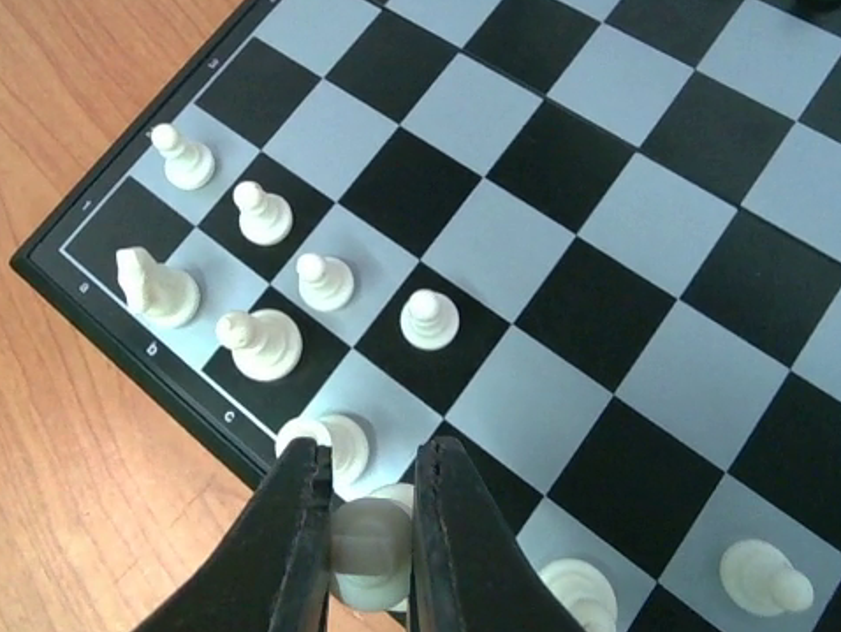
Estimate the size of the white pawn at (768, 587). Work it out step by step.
True size ≈ 2.0 cm
Edge pixels: (729, 548), (792, 611)
Size in the image = √((792 − 729)² + (611 − 548)²) = 89 px
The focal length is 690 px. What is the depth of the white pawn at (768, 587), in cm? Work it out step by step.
Distance from the camera = focal length × true size / size in the image = 690 × 2.0 / 89 = 15.5 cm
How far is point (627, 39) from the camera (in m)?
0.212
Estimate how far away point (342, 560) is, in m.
0.084
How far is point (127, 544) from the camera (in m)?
0.200
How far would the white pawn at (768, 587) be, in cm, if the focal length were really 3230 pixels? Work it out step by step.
Distance from the camera = focal length × true size / size in the image = 3230 × 2.0 / 89 = 72.6 cm
